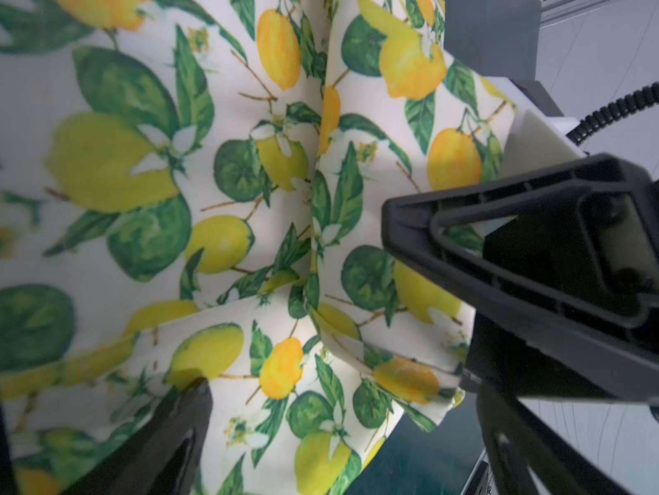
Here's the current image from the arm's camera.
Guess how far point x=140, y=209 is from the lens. Roughly 0.083 m.
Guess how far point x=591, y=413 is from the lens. Roughly 0.486 m.
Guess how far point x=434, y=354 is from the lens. Roughly 0.094 m.
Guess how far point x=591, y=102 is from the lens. Roughly 0.447 m.
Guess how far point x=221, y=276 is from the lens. Roughly 0.101 m.
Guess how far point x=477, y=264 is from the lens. Roughly 0.077 m.
